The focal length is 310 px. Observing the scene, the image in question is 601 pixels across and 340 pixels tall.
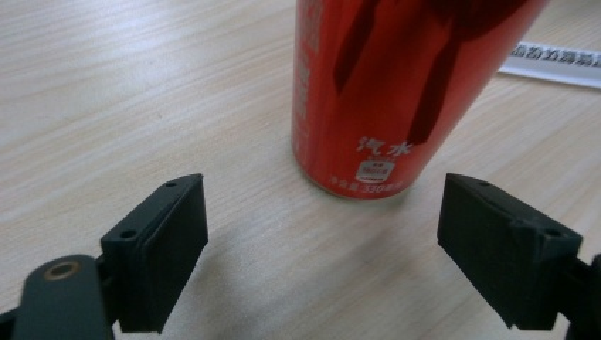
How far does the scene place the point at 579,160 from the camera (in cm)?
13.8

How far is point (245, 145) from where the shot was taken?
0.440 ft

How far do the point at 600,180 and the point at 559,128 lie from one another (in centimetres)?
2.9

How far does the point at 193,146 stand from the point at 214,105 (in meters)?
0.025

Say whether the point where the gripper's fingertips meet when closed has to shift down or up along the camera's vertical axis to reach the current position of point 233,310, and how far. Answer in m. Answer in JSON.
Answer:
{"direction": "down", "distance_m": 0.039}

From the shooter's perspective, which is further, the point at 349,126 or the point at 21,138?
the point at 21,138

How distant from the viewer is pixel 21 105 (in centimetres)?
13.9

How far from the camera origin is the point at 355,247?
113 millimetres

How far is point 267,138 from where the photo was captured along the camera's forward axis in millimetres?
137

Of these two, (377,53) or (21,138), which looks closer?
(377,53)

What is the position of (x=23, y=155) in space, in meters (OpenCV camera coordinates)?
(-0.115, -0.006, 0.126)

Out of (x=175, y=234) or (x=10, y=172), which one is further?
(x=10, y=172)

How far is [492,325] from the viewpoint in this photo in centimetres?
10.2

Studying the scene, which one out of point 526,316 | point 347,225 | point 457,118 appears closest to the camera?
point 526,316

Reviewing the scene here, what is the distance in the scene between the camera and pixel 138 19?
17.6cm

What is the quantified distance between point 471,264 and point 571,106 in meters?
0.132

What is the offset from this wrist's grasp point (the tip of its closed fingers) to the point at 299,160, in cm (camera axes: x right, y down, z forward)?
(-1.0, -1.1, 0.9)

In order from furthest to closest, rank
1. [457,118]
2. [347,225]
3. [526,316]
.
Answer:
[347,225]
[457,118]
[526,316]

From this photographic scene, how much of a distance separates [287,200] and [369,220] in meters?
0.033

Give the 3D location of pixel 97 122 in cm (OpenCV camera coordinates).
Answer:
(-9.1, -2.1, 13.7)

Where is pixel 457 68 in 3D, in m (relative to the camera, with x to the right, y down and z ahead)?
(0.034, -0.022, 0.067)

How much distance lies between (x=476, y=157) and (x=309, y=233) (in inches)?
3.28

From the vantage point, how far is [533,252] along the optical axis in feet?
0.204

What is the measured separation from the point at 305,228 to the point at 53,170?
10.4 cm

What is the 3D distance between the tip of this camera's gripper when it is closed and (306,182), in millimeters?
15

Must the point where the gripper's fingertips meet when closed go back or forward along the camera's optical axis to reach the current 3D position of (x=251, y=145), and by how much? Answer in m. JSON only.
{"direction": "forward", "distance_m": 0.021}

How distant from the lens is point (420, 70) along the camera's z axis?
67 mm
